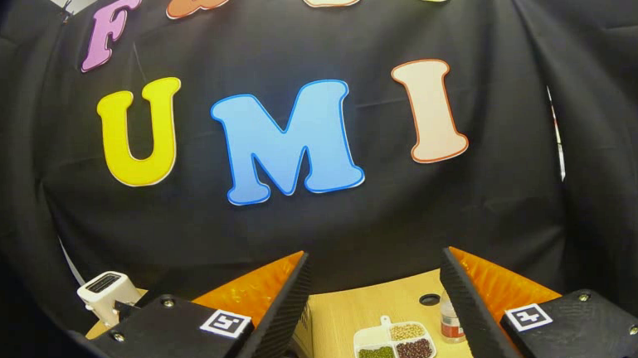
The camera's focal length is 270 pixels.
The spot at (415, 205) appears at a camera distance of 0.639 m.
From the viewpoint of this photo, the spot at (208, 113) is 0.616 m away.
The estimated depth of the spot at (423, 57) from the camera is 0.576 m.
